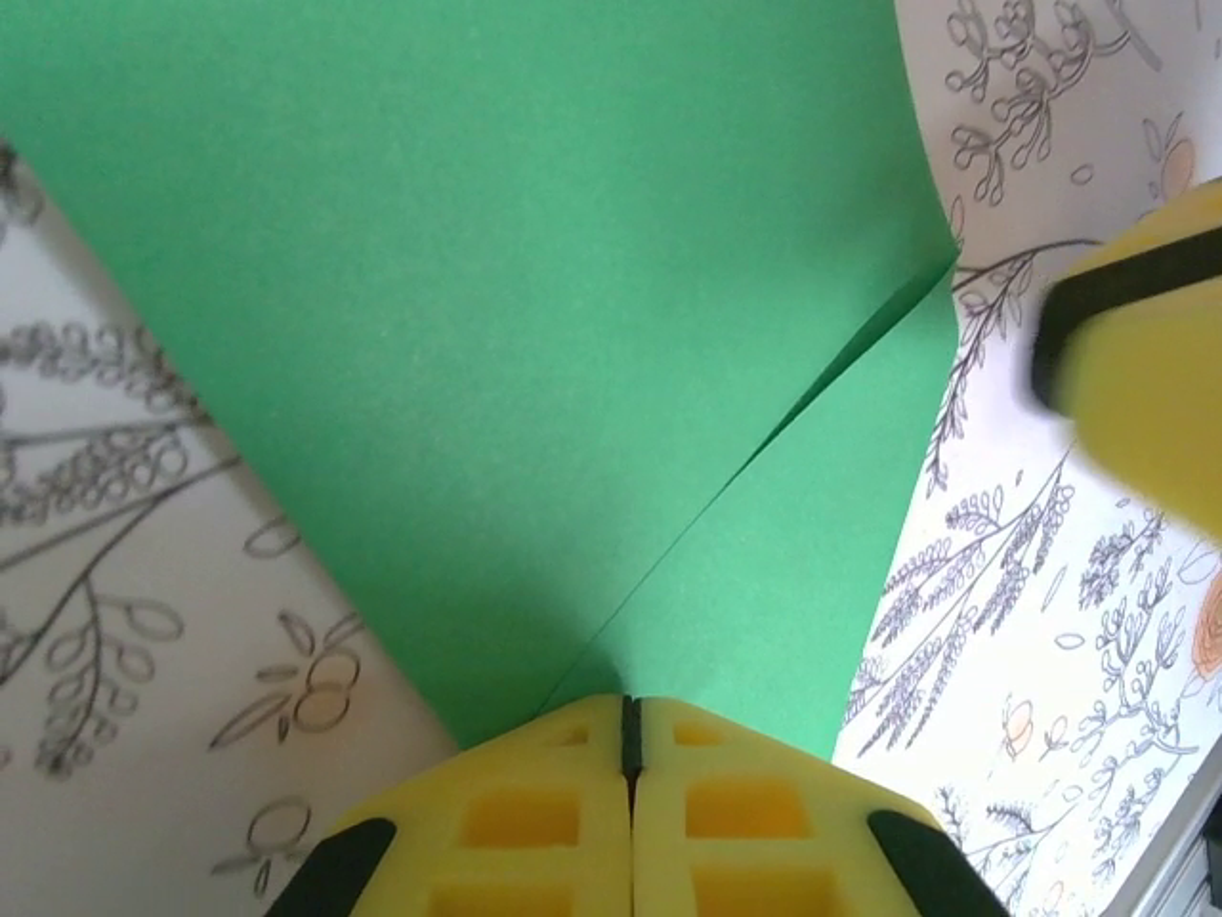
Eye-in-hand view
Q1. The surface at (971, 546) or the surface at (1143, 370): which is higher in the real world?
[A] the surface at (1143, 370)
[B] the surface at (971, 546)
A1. A

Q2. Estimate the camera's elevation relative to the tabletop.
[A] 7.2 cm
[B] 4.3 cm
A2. A

